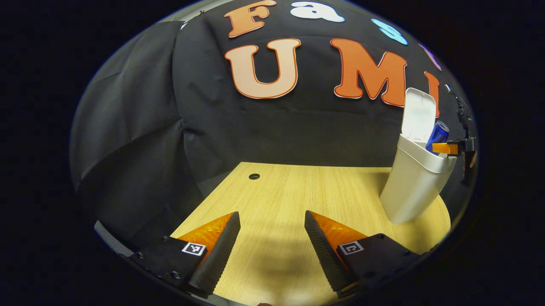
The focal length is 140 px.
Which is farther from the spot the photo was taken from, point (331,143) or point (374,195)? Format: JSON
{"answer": "point (331,143)"}
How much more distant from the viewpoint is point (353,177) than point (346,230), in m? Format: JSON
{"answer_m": 0.401}
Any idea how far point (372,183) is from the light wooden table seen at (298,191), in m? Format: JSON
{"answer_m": 0.314}
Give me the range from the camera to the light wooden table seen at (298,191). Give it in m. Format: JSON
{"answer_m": 0.456}
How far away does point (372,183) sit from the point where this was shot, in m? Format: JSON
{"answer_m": 0.429}
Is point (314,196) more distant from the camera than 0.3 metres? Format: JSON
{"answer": true}
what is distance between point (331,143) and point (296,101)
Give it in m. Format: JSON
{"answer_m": 0.231}
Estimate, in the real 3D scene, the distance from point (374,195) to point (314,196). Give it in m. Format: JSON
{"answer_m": 0.233}
